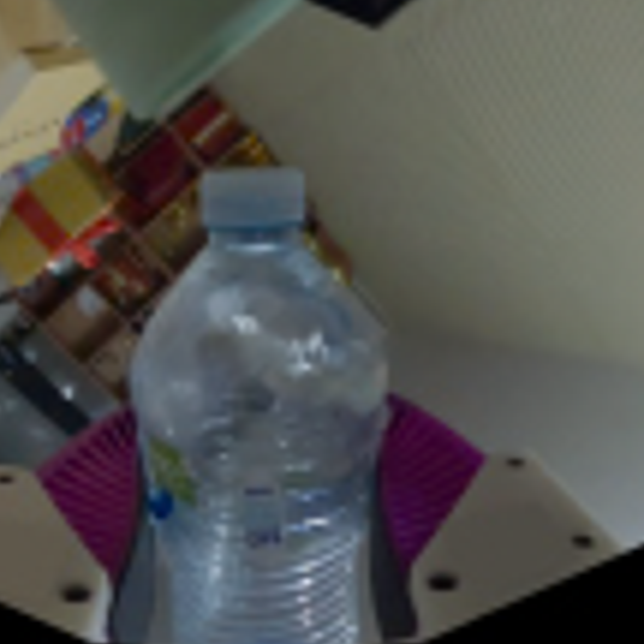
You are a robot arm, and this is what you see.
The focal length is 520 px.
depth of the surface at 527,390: 272.8 centimetres
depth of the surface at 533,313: 259.7 centimetres
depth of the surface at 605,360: 242.7 centimetres
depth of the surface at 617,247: 181.1 centimetres
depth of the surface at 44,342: 316.1 centimetres
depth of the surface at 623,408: 215.9 centimetres
